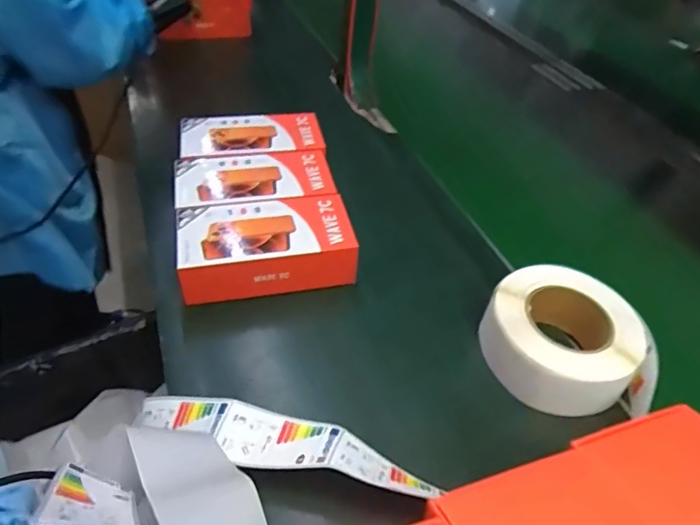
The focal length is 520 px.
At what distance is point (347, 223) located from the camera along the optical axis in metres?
0.563

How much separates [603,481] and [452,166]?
1.413 m

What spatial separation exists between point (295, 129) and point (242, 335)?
11.60 inches

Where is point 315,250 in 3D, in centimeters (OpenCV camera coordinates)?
(-3.5, -1.3, 53.0)

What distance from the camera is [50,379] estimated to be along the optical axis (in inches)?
26.05

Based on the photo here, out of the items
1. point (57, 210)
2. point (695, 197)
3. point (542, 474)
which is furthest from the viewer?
point (695, 197)

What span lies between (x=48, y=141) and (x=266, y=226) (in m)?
0.384

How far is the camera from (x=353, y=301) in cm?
58.1

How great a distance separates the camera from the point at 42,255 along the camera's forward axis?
2.459 ft

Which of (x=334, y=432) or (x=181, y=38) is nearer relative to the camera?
(x=334, y=432)

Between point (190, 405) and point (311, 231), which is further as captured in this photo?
point (311, 231)

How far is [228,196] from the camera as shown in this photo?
1.910ft

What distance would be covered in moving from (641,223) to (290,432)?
57.11 inches

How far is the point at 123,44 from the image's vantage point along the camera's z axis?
2.060 ft

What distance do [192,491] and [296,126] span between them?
505mm

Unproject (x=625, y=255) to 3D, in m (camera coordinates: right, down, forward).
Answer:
(0.840, -0.021, 1.586)

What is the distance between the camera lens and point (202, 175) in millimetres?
600

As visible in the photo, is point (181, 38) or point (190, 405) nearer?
point (190, 405)

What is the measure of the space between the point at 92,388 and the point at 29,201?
286mm

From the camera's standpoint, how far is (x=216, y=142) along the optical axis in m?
0.657

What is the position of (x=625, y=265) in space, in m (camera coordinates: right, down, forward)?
(0.841, 0.007, 1.589)

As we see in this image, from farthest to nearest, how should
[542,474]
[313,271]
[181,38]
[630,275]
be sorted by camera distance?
[630,275]
[181,38]
[313,271]
[542,474]

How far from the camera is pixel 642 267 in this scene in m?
1.566
